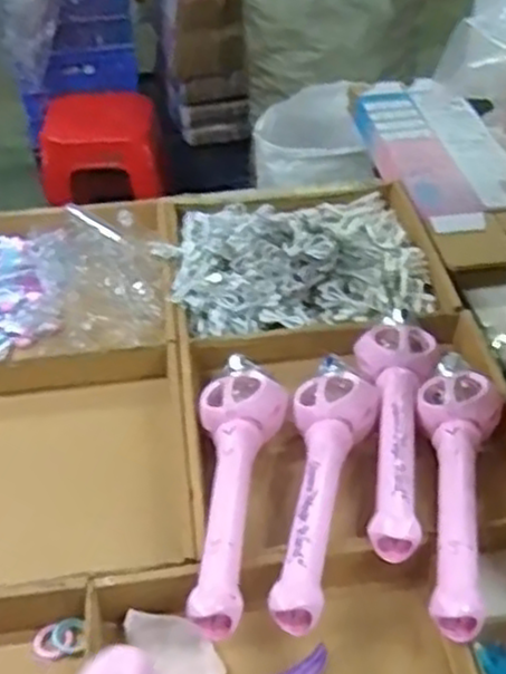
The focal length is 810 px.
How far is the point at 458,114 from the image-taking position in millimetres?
1492

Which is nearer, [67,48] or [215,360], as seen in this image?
[215,360]

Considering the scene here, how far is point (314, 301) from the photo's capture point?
110.0 centimetres

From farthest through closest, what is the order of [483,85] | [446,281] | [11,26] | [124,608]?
[11,26] > [446,281] > [124,608] > [483,85]

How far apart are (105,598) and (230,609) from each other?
0.142 metres

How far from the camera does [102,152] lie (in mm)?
2116

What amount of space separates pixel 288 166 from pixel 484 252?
600mm

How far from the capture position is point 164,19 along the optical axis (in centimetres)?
241.4

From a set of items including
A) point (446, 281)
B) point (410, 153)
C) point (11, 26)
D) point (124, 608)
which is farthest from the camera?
point (11, 26)

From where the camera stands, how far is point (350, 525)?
857 millimetres

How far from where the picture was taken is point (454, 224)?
47.16 inches

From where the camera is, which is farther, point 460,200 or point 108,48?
point 108,48

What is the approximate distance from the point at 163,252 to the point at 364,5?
112.3 cm

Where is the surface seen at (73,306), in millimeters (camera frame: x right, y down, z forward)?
(-250, -41, 1153)

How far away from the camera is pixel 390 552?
76.9 cm

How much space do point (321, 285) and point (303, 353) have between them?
0.102 metres

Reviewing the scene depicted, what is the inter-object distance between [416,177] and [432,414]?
0.524 metres

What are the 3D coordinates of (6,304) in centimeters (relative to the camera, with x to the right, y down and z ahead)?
(-34.5, -4.4, 116.5)

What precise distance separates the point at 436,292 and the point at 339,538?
1.361ft

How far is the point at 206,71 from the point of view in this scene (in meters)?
2.279

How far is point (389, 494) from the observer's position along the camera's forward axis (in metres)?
0.802

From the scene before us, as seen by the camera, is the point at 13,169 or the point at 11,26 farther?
the point at 13,169

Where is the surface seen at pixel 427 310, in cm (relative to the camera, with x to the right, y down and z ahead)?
(23.9, -3.5, 110.1)
